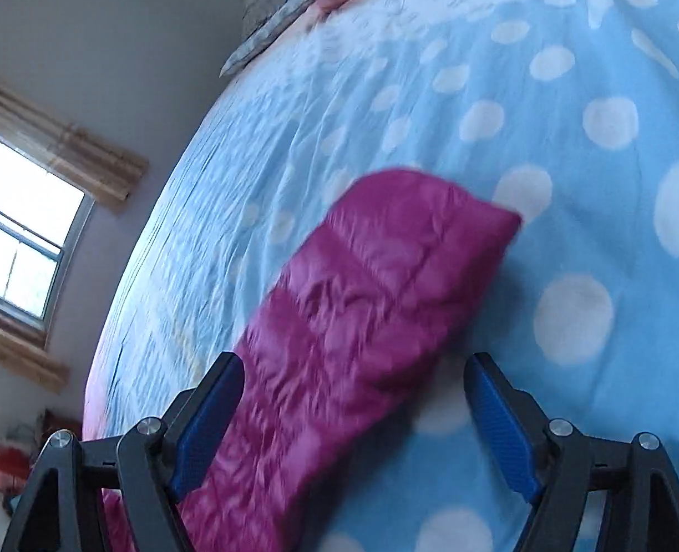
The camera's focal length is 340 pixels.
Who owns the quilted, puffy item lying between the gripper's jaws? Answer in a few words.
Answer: Can't tell from the photo.
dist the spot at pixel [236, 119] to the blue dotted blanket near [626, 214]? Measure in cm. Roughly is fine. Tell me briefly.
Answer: About 74 centimeters.
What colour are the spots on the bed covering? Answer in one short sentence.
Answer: The spots are white.
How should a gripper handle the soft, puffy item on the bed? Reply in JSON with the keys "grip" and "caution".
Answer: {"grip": "close gently around the padded fabric", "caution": "avoid snagging or tearing the thin shiny material"}
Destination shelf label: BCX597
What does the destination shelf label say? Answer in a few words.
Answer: BCX597
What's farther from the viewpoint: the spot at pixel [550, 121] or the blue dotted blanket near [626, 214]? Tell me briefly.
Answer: Probably the spot at pixel [550, 121].
